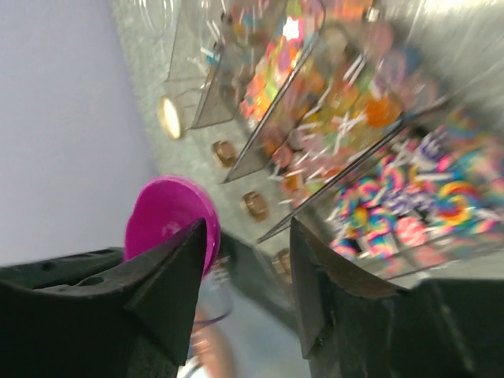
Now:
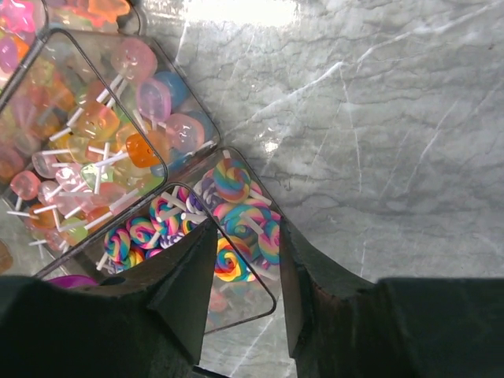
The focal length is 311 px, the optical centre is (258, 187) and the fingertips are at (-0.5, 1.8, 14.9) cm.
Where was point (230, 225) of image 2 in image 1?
[460, 170]
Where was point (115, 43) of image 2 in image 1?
[360, 30]
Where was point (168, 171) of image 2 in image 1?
[397, 126]
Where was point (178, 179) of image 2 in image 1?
[403, 135]
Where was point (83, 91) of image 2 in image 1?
[331, 75]
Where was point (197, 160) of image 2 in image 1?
[426, 116]
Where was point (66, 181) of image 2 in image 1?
[311, 149]
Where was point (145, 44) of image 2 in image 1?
[384, 26]
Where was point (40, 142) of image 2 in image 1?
[295, 122]
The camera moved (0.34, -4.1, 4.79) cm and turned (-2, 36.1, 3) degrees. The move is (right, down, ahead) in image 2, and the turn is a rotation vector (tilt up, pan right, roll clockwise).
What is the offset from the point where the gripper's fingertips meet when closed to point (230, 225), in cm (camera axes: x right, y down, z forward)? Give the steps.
Same point in image 1: (460, 170)
Lens distortion: small
Corrected for the turn = (460, 170) rotated by (2, -36.1, -3) degrees = (240, 158)
Parallax in y = 158 - 225 = -67 px
Pixels from centre = 158 - 187 = -29 px
Depth = (focal length × move down - pixels from centre × move ahead) / parallax = (311 × (-4.1) - (-29) × 4.79) / (-67) = (-1275.1 - (-138.91)) / (-67) = -1136.19 / (-67) = 17.0 cm
Right of the camera = (x - centre x) × depth / focal length = (230 - 258) × 17.0 / 311 = -1.5 cm
Down from the camera = (y - centre y) × depth / focal length = (225 - 187) × 17.0 / 311 = 2.1 cm
Offset = (right, down, depth) - fingertips = (-1.5, 2.1, 17.0) - (-0.5, 1.8, 14.9) = (-1.0, 0.3, 2.1) cm
If I closed now, would that point be between the fingertips? maybe
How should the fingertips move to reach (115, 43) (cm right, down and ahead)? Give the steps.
Same point in image 1: (360, 30)
Lens distortion: small, but there's too little parallax to triangulate reliably
Depth by eye ≈ 16.9 cm
Right of the camera = (x - centre x) × depth / focal length = (115 - 258) × 16.9 / 311 = -7.8 cm
Down from the camera = (y - centre y) × depth / focal length = (43 - 187) × 16.9 / 311 = -7.8 cm
Offset = (right, down, depth) - fingertips = (-7.8, -7.8, 16.9) - (-0.5, 1.8, 14.9) = (-7.3, -9.6, 2.0) cm
If I closed now, would that point be between the fingertips? no
